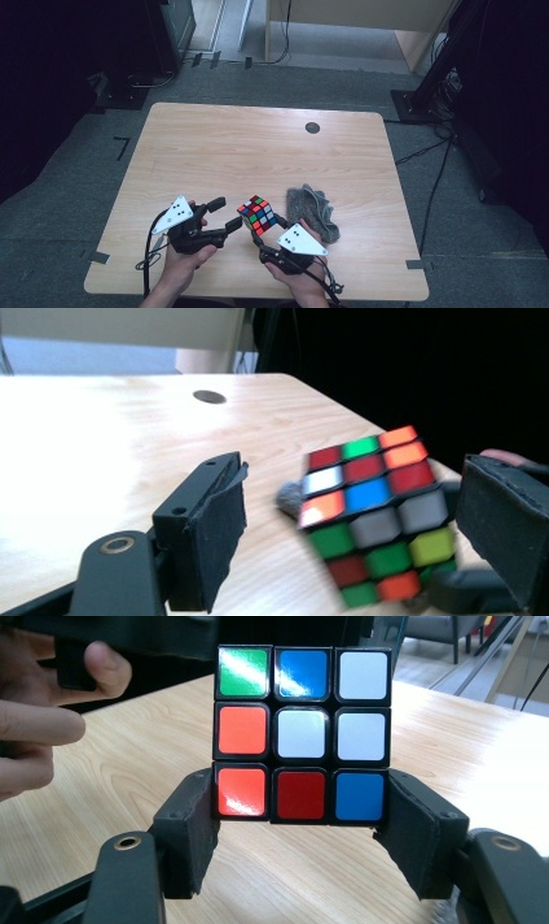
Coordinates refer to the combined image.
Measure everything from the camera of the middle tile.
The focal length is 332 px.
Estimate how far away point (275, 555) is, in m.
0.276
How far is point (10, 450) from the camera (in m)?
0.286
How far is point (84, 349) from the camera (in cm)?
140.7
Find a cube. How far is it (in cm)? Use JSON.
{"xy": [372, 515], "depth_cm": 13.8}
